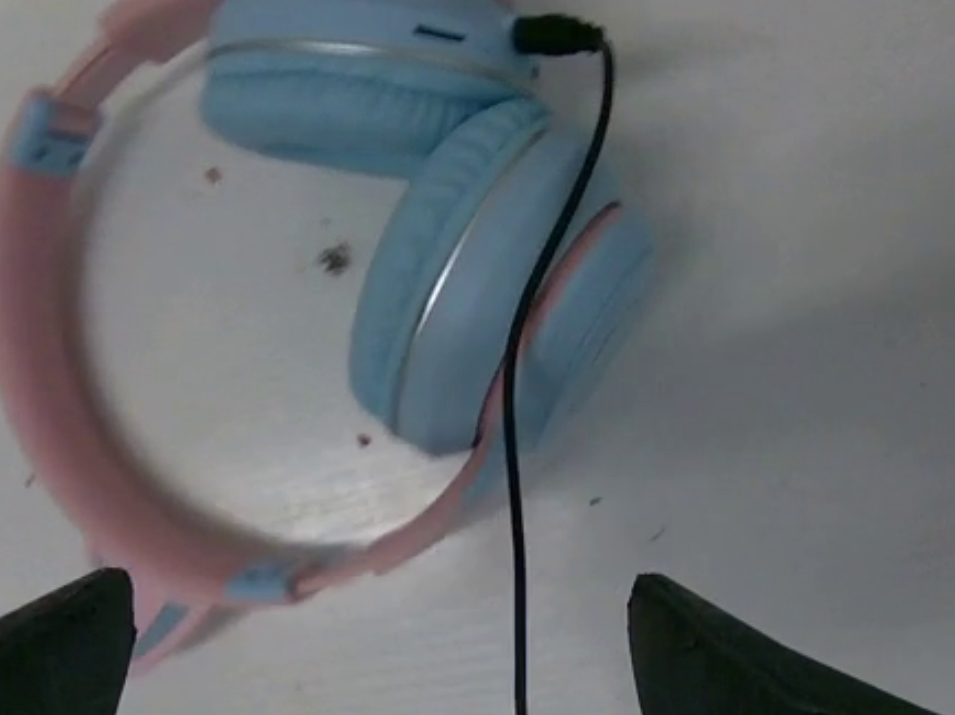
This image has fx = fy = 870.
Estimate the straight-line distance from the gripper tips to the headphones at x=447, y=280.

About 7.2 cm straight-line.

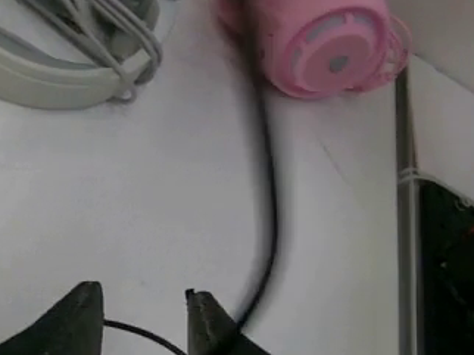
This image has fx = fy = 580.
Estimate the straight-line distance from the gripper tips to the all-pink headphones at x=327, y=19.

About 34.7 cm straight-line.

